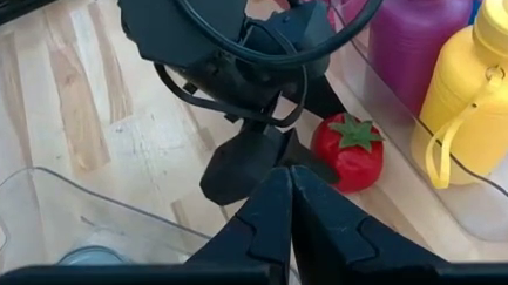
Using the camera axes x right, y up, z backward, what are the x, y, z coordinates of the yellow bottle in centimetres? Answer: (14.1, 2.3, -22.8)
